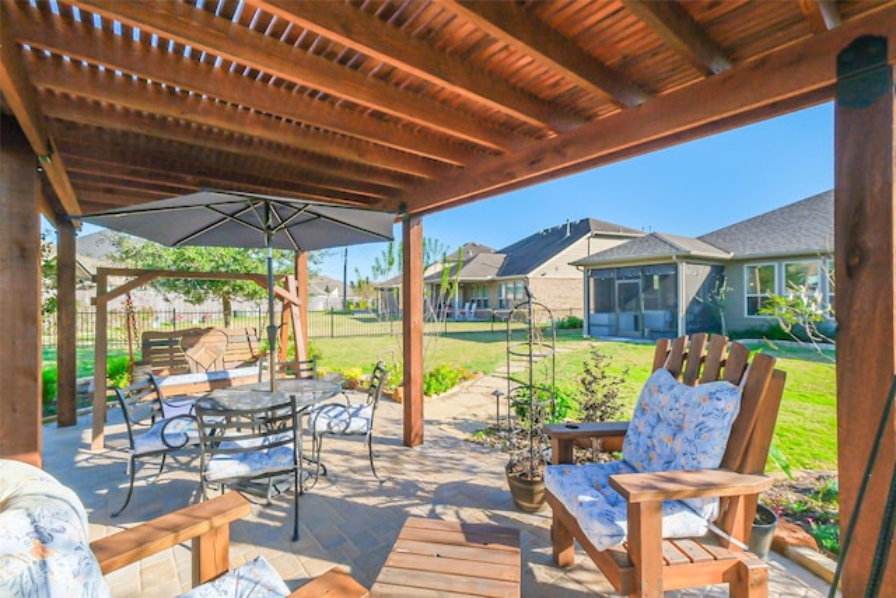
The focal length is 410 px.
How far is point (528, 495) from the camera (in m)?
2.816
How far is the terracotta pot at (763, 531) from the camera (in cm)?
218.8
